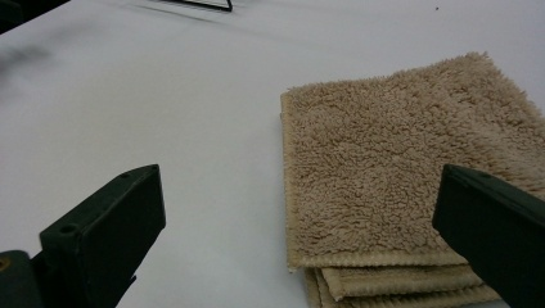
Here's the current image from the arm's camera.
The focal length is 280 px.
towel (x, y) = (397,167)
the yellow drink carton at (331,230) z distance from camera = No yellow drink carton in view.
